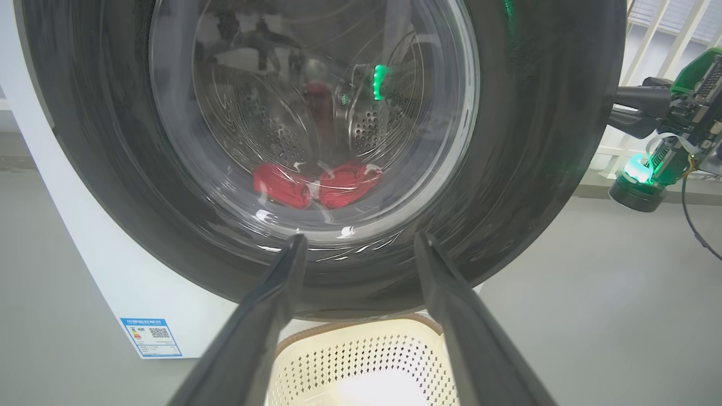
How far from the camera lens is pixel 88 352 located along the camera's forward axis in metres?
0.48

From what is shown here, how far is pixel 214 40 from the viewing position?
0.28 m

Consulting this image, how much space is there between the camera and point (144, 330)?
1.394 ft

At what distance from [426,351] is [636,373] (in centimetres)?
47.8

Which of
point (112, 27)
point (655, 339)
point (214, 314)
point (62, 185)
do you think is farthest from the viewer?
point (655, 339)

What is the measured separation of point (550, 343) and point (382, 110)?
2.059 ft

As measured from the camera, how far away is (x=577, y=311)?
668mm

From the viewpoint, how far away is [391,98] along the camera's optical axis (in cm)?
33.1

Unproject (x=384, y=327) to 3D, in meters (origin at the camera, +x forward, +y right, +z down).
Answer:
(0.457, 0.039, 0.220)

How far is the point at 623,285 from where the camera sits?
2.481 feet

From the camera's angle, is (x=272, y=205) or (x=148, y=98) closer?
(x=148, y=98)

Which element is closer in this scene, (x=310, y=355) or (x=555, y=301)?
(x=310, y=355)

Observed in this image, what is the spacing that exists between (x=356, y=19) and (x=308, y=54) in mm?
64

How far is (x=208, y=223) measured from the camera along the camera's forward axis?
1.057ft

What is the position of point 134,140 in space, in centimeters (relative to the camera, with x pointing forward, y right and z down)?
(26.1, -22.2, -5.5)

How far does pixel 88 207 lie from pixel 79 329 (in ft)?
1.32

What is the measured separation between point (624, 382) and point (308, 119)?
30.73 inches

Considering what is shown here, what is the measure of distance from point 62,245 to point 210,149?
0.74m

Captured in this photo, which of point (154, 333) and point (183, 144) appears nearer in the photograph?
point (183, 144)

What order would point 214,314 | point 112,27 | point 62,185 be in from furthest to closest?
point 214,314, point 62,185, point 112,27

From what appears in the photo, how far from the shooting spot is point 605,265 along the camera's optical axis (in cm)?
82.3

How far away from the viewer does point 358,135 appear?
0.36m

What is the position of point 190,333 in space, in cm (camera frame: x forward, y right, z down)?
(43.8, -27.8, 22.5)
